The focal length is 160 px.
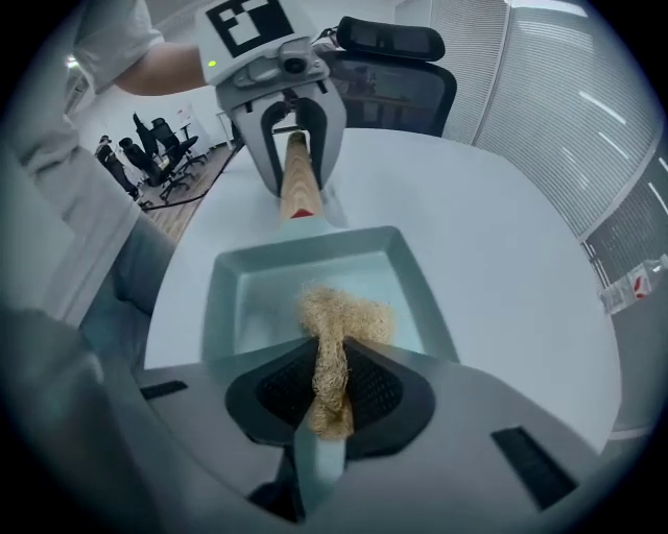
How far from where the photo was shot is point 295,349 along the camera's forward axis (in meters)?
0.084

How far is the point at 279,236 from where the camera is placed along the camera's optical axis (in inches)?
4.87

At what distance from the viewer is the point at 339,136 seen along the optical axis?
13.1 cm

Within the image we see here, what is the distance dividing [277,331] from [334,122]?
0.195m

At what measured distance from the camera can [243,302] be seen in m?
0.128

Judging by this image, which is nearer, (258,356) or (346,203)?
(258,356)

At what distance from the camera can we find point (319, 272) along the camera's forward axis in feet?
0.466

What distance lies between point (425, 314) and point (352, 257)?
0.080 metres

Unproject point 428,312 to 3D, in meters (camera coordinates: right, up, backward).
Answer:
(0.069, -0.037, -0.106)

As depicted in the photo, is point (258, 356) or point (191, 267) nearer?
point (258, 356)

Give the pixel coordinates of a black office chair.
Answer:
(391,64)

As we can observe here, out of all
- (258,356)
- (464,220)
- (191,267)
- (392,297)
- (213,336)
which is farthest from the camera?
(464,220)

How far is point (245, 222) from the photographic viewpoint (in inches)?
7.43

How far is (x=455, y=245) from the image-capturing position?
16.4 cm

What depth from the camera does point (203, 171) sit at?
6.693 feet

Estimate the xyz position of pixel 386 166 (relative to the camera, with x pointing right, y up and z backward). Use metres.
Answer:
(0.091, 0.175, -0.254)

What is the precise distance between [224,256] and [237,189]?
0.590ft

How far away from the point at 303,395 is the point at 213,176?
2914 mm
